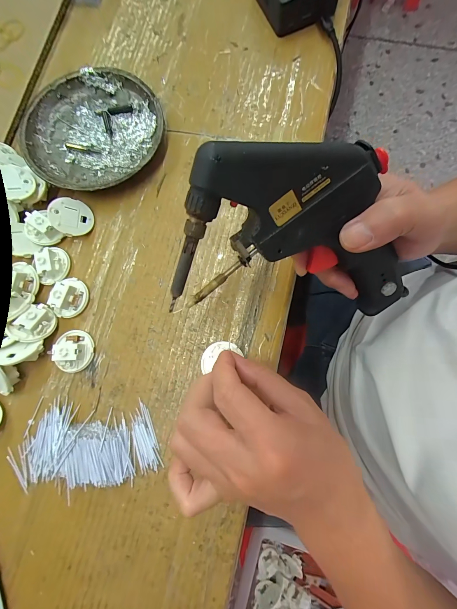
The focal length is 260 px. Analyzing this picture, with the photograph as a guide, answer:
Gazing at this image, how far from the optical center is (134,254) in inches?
10.21

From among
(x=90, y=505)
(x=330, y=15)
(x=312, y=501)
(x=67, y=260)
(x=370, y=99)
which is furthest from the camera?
(x=370, y=99)

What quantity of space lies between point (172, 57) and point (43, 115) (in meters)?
0.161

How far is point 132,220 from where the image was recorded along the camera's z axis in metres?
0.266

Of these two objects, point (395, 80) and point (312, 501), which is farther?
point (395, 80)

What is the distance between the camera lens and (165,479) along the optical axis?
0.716ft

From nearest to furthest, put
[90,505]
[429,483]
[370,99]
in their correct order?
1. [429,483]
2. [90,505]
3. [370,99]

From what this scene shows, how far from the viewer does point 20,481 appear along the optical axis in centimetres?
22.9

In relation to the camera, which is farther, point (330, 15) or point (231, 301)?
point (330, 15)

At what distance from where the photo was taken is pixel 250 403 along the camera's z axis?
157 mm

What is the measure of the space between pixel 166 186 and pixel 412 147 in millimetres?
1349

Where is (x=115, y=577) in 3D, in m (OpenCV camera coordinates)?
(-0.092, 0.223, 0.210)

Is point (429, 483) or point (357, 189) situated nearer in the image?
point (357, 189)

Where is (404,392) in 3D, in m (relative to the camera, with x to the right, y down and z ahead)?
(0.169, 0.085, 0.247)

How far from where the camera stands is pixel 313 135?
27.1 centimetres

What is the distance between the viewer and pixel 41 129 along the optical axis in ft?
0.928

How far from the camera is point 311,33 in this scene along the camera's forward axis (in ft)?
0.956

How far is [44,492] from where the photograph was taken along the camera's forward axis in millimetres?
227

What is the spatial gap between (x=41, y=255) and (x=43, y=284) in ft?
0.094

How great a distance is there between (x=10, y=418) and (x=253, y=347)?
9.30 inches

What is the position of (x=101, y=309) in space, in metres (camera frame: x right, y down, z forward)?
(-0.124, 0.005, 0.251)

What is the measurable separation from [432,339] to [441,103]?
1527mm

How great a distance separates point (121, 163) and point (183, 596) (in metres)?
0.396
